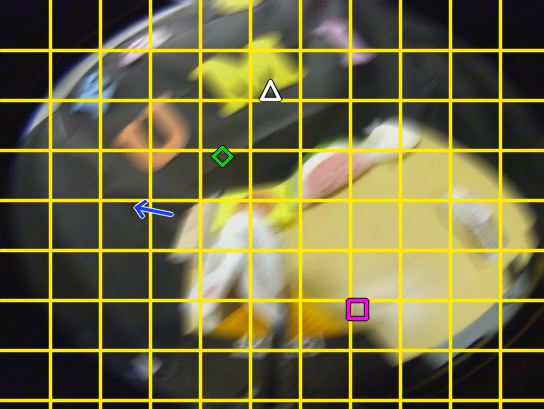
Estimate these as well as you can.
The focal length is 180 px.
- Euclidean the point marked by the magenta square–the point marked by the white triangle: 32.4 inches
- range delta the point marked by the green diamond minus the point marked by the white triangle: 5.9 inches
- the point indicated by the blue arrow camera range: 30.8 inches
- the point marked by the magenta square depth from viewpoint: 11.3 inches
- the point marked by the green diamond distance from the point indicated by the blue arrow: 23.1 inches
